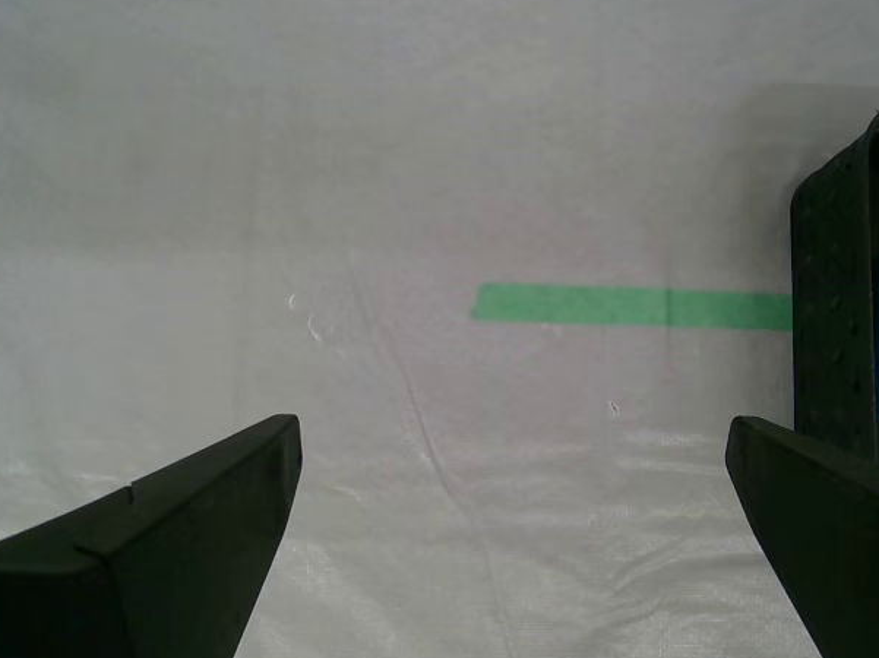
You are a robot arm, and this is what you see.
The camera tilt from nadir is 8°.
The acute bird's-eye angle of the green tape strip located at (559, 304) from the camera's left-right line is 2°.
